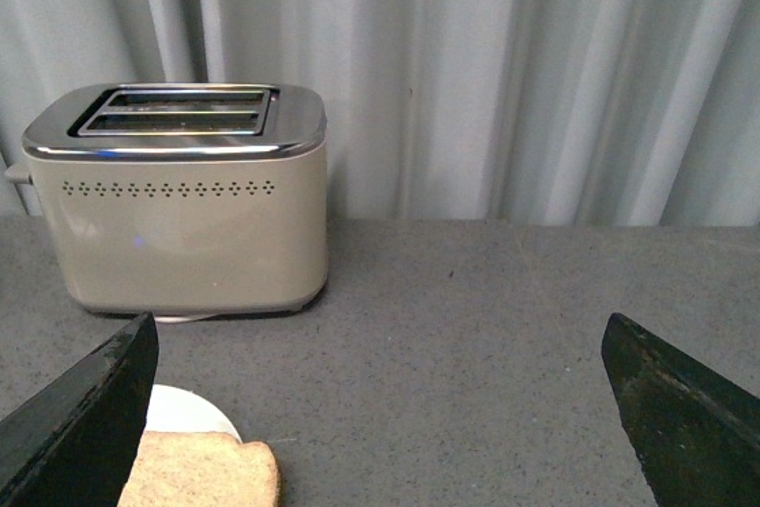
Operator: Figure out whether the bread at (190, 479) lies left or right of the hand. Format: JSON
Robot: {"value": "left"}
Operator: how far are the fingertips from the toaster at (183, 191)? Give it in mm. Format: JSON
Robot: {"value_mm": 353}
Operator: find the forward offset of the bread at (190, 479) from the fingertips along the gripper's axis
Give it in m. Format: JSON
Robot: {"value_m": 0.138}
